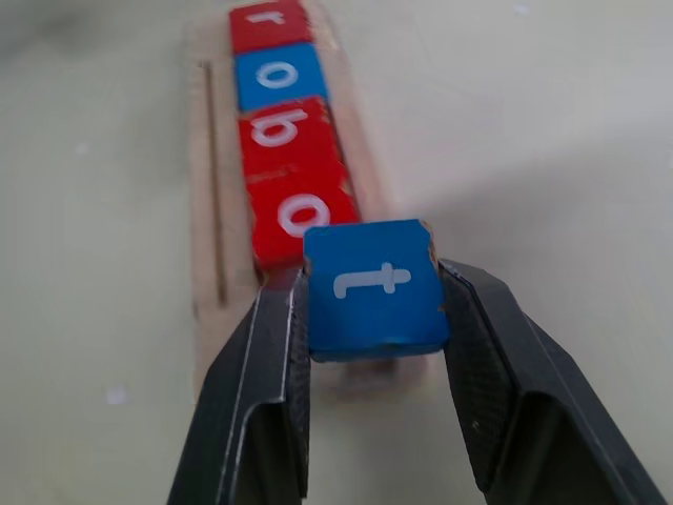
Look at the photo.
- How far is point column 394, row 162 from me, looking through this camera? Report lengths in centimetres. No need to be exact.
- 14 centimetres
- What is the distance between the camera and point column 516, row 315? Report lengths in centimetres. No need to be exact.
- 7 centimetres
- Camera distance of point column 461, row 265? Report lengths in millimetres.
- 92 millimetres
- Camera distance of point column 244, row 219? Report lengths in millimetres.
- 128 millimetres
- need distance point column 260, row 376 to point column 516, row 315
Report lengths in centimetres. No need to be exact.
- 4 centimetres
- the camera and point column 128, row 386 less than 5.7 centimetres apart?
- no
